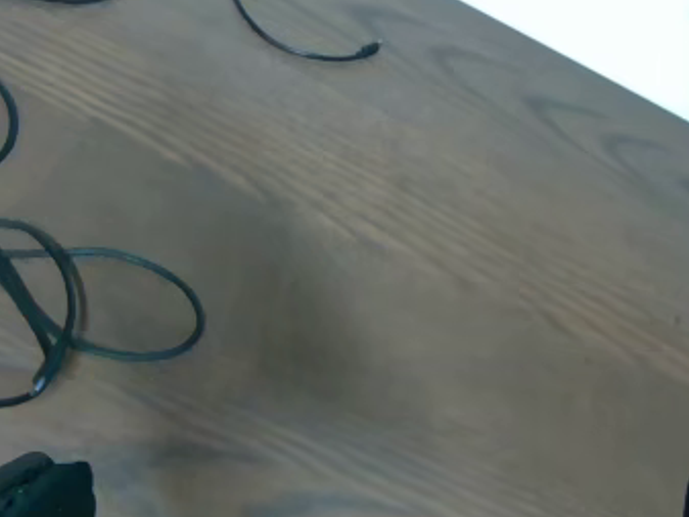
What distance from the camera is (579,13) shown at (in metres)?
0.683

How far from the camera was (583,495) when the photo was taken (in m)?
0.473

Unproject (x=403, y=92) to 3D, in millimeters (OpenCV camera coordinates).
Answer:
(56, -153, 614)

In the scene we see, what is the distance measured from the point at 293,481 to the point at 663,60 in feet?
1.931

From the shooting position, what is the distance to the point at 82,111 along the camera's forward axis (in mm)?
498

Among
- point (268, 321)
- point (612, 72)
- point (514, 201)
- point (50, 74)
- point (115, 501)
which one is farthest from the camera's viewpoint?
point (612, 72)

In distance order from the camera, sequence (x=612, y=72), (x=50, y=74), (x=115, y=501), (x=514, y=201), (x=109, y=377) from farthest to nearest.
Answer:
(x=612, y=72), (x=514, y=201), (x=50, y=74), (x=109, y=377), (x=115, y=501)

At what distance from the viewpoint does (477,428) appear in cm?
47.4

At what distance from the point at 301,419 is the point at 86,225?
0.193 metres

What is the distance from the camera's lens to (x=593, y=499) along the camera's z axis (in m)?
0.474

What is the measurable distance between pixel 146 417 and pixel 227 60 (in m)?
0.306

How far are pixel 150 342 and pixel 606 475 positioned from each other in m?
0.344

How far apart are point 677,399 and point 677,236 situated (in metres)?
0.181

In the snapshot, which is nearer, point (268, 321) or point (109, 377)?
point (109, 377)

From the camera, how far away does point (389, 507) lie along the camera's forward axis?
427 mm

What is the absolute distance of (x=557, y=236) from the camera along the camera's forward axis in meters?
0.589

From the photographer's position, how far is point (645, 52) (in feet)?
2.276

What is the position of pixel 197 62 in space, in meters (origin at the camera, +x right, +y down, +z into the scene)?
(-0.119, -0.161, 0.554)

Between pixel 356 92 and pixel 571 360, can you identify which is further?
pixel 356 92

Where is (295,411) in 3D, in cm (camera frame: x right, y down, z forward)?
(-3.1, 10.0, 43.9)

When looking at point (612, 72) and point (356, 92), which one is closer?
point (356, 92)

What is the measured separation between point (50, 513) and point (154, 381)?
33.8 centimetres

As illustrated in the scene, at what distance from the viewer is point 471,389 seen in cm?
48.7
